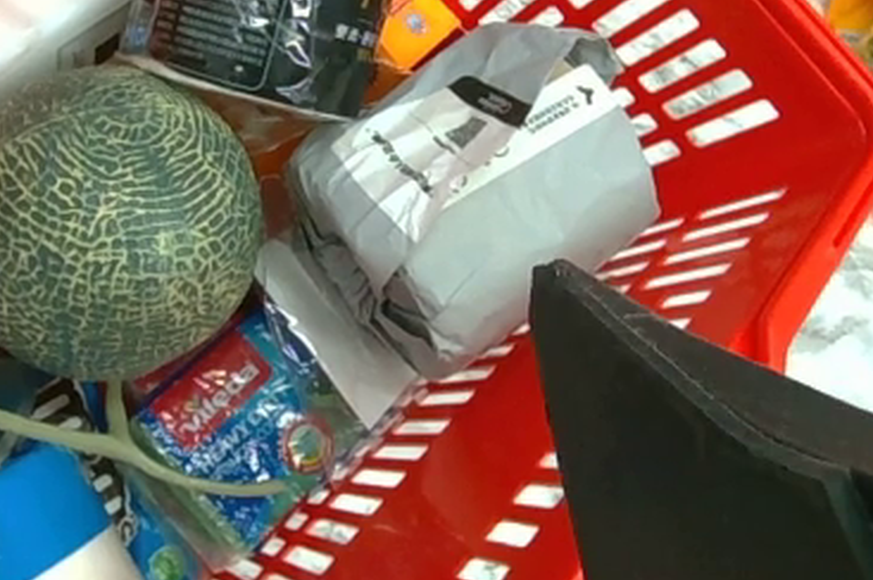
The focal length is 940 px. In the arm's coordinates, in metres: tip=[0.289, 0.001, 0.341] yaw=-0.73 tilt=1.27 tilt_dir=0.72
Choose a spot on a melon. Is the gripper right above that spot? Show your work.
Melon: at (103, 219)
Spot straight below the gripper: (67, 422)
Gap right in the image ≈ -0.004 m
Gap up in the image ≈ 0.058 m
Image right, in the arm's axes = (cos(yaw), sin(yaw)) = (cos(-0.73), sin(-0.73)) = (0.745, -0.667)
Image up, in the arm's axes = (-sin(yaw), cos(yaw)) = (0.667, 0.745)
Move = gap right · image right + gap up · image up = -0.004 · (0.745, -0.667) + 0.058 · (0.667, 0.745) = (0.036, 0.046) m
Goal = tip + move = (0.289, 0.001) + (0.036, 0.046) = (0.325, 0.047) m
Distance to move = √(0.036² + 0.046²) = 0.058 m
Lined up (within 0.02 m)? 0.058 ≥ 0.02, so no
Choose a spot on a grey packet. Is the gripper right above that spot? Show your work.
Grey packet: at (476, 188)
Spot straight below the gripper: (67, 422)
Gap right in the image ≈ 0.130 m
Gap up in the image ≈ 0.080 m
Image right, in the arm's axes = (cos(yaw), sin(yaw)) = (cos(-0.73), sin(-0.73)) = (0.745, -0.667)
Image up, in the arm's axes = (-sin(yaw), cos(yaw)) = (0.667, 0.745)
Move = gap right · image right + gap up · image up = 0.130 · (0.745, -0.667) + 0.080 · (0.667, 0.745) = (0.150, -0.027) m
Goal = tip + move = (0.289, 0.001) + (0.150, -0.027) = (0.439, -0.026) m
Distance to move = √(0.150² + (-0.027)²) = 0.152 m
Lined up (within 0.02 m)? 0.152 ≥ 0.02, so no
